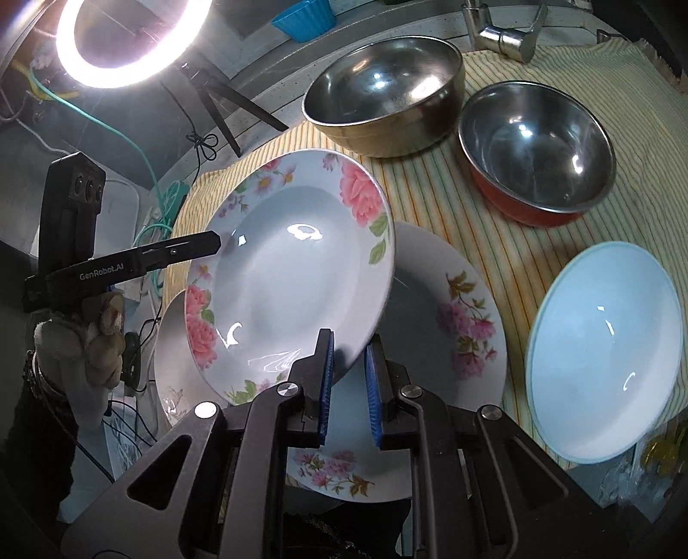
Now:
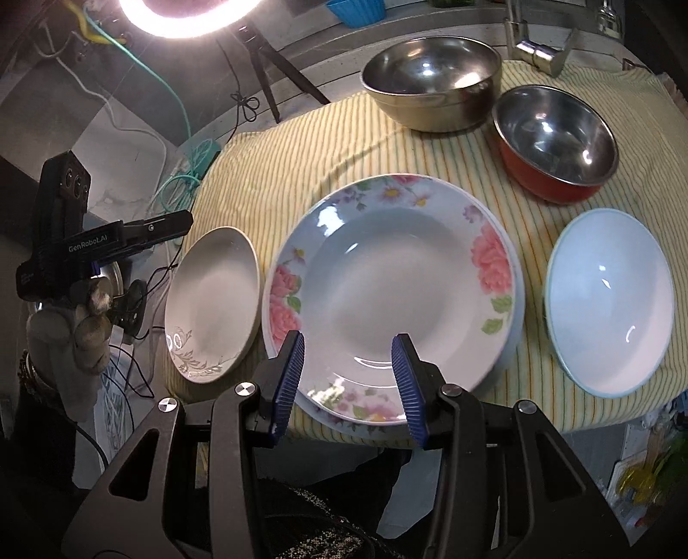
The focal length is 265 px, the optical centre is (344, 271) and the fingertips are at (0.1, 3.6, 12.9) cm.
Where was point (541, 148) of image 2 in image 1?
[520, 159]
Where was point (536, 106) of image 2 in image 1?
[510, 108]
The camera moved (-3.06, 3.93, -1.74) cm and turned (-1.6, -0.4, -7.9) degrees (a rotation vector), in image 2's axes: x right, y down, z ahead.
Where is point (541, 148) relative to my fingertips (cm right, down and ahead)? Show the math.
Same point in image 1: (520, 159)
Lens distortion: too large to triangulate
Estimated depth ≈ 16.5 cm
Right of the camera ≈ 17.2 cm
Down from the camera ≈ -10.8 cm
Offset = (right, down, depth) - fingertips = (17.2, -10.8, 16.5) - (0.1, 3.6, 12.9) = (17.1, -14.4, 3.6) cm
Is that point where the fingertips would close? no
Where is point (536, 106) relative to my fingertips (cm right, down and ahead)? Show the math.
Same point in image 1: (510, 108)
Lens distortion: too large to triangulate
Estimated depth ≈ 15.2 cm
Right of the camera ≈ 16.9 cm
Down from the camera ≈ -14.6 cm
Offset = (right, down, depth) - fingertips = (16.9, -14.6, 15.2) - (0.1, 3.6, 12.9) = (16.8, -18.2, 2.3) cm
Is that point where the fingertips would close? no
